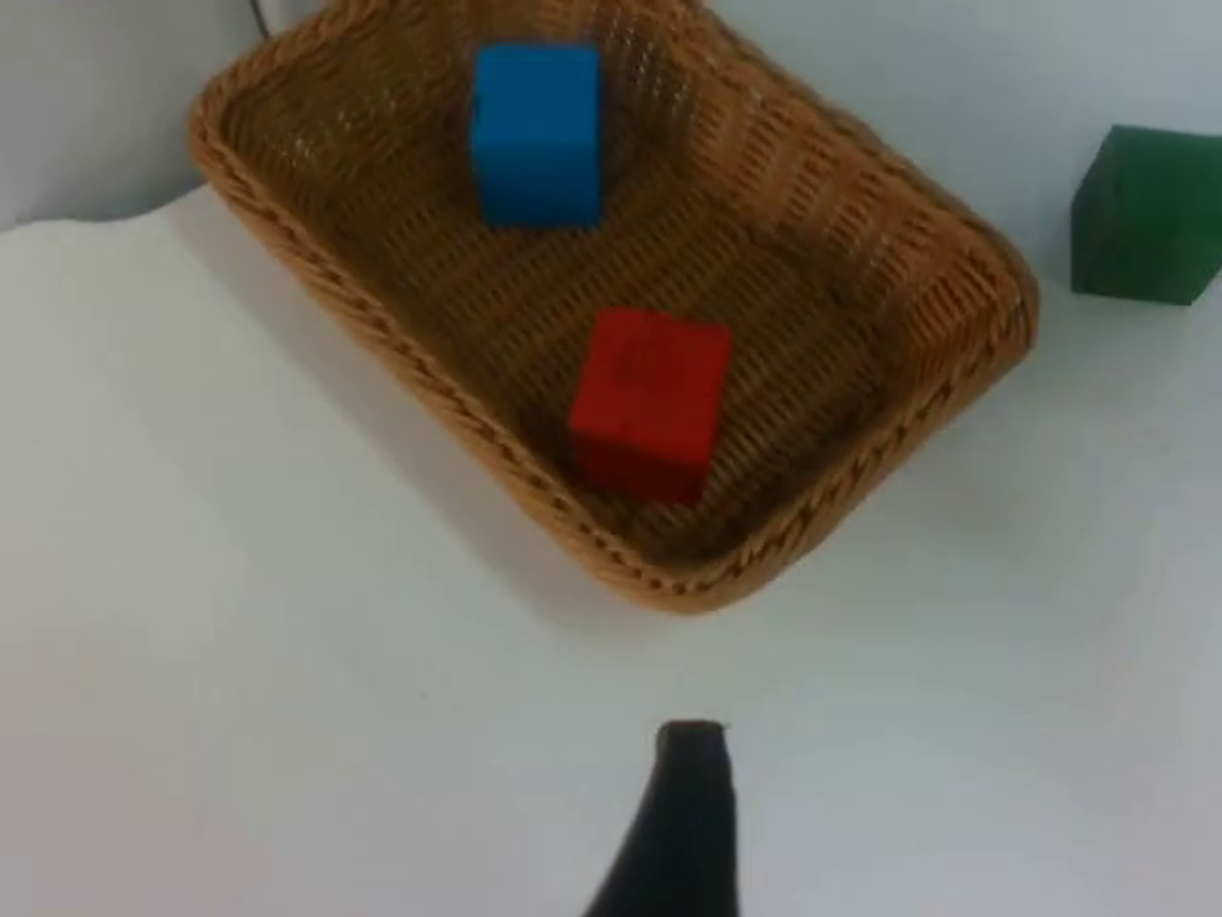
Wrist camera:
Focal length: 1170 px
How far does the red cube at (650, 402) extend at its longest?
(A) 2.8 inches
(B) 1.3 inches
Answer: A
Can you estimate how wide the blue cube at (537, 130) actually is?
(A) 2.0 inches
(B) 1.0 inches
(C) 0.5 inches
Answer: A
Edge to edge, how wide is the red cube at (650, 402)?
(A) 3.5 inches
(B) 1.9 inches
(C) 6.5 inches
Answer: B
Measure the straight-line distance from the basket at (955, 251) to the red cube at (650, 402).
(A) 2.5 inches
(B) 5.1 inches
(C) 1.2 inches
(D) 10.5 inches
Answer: B
